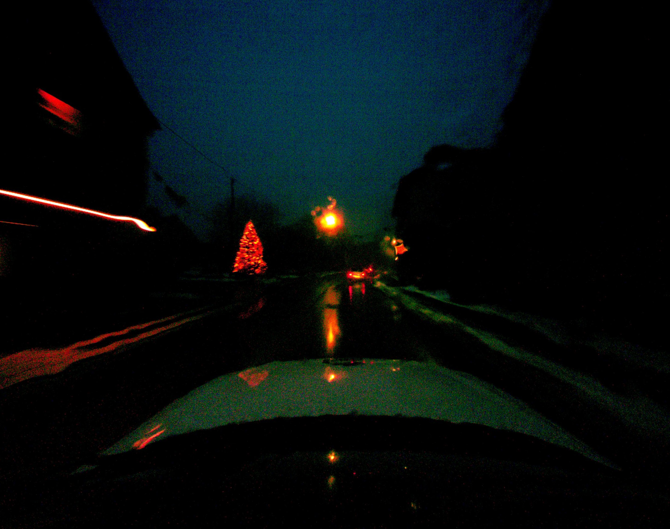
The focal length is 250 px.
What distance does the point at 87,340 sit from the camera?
461 centimetres

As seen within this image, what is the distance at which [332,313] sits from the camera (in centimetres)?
766

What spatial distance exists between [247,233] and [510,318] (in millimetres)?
21003

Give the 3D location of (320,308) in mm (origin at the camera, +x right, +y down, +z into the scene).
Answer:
(-659, 1575, 8739)

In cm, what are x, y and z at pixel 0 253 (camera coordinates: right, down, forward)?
(-597, -17, 441)

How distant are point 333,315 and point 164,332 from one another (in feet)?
13.5

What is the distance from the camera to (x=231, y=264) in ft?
83.2

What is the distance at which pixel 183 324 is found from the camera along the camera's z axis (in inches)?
237

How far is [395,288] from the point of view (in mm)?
15611

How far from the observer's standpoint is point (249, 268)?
2196cm

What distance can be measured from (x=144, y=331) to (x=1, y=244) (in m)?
2.69

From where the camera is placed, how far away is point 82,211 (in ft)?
15.2

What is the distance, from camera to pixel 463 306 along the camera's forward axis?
8.29m

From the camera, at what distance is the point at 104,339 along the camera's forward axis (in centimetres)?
469

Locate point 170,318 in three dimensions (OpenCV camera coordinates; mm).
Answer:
(-4111, 1339, 6081)
